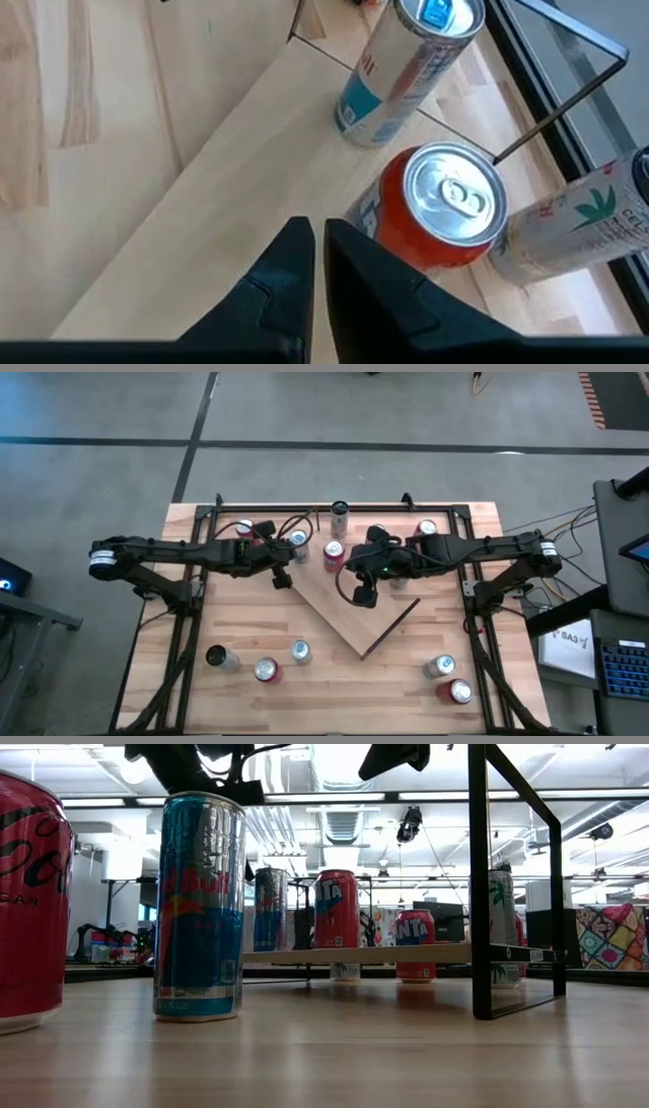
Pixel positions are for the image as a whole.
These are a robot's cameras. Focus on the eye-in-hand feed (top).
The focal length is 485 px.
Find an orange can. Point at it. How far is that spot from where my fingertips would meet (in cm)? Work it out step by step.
Where the fingertips would meet: at (326, 246), depth ≈ 10.9 cm
Orange can: at (439, 201), depth ≈ 23.2 cm
Ahead = object depth - fingertip depth = 23.2 - 10.9 = 12.3 cm
Right of the fingertips ≈ 6.7 cm
Down from the fingertips ≈ -0.1 cm
Total distance = √(ahead² + right² + down²) = √(12.3² + 6.7² + (-0.1)²) = 14.0 cm
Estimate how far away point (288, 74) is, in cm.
39.6
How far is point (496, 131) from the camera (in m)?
0.462
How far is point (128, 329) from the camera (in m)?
0.297
